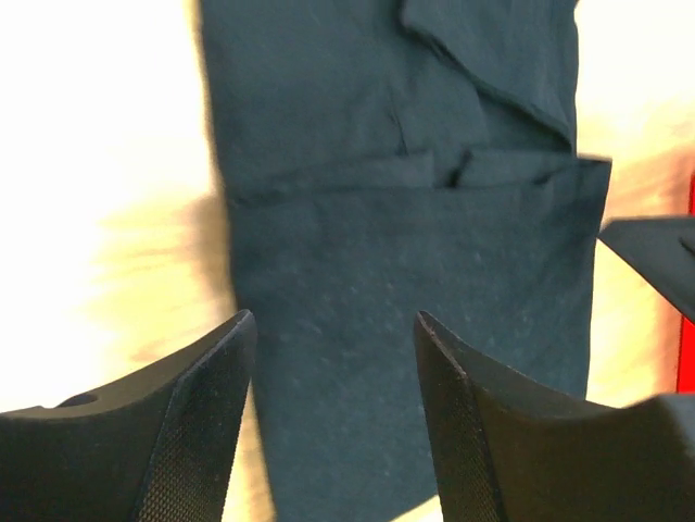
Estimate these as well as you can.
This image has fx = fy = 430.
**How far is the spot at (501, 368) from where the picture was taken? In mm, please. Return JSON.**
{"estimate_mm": 95}

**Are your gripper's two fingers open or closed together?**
Open, with a gap between them

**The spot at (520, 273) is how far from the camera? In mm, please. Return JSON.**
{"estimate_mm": 285}

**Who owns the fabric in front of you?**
I can't tell from the photo

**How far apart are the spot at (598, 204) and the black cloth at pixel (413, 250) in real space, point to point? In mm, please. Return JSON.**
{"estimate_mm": 168}

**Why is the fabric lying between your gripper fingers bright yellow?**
The fabric isn't bright yellow; it is a dark, blackish-blue colour.

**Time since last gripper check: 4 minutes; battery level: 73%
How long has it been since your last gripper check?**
4 minutes

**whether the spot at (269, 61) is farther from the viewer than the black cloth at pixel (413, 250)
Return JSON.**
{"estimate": false}

